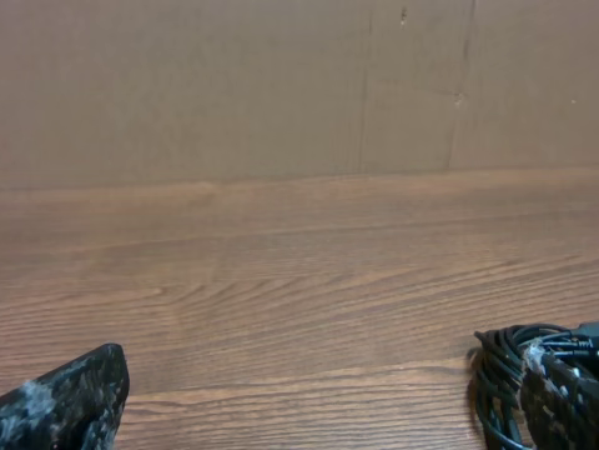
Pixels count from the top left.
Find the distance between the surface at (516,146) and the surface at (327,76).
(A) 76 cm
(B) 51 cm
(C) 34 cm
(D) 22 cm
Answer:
(C) 34 cm
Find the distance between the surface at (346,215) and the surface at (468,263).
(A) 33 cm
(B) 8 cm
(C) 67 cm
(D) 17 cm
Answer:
(D) 17 cm
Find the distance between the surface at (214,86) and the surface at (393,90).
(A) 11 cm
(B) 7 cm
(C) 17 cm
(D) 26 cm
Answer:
(D) 26 cm
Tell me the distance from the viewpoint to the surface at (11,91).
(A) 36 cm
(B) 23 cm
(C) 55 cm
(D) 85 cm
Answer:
(C) 55 cm
